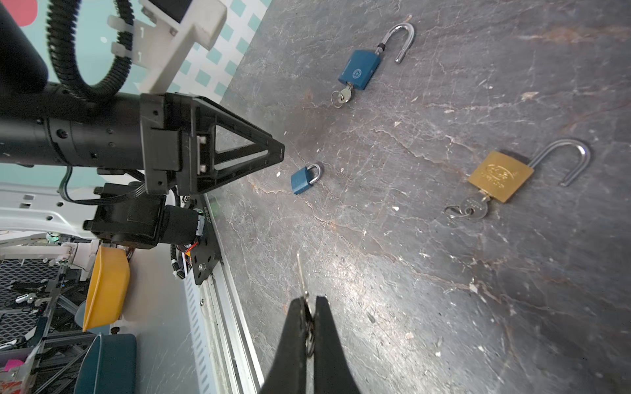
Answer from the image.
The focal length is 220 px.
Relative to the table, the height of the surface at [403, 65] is 0.0 centimetres.
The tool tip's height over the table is 10.7 centimetres.
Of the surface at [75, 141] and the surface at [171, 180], the surface at [75, 141] is higher.
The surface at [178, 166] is 13.9 centimetres above the table.
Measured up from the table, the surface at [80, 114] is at 19.5 centimetres.
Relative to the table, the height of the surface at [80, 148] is 18.9 centimetres.
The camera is 18.7 centimetres above the table.
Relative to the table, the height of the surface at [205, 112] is 13.7 centimetres.
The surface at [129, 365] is 1.5 centimetres above the table.
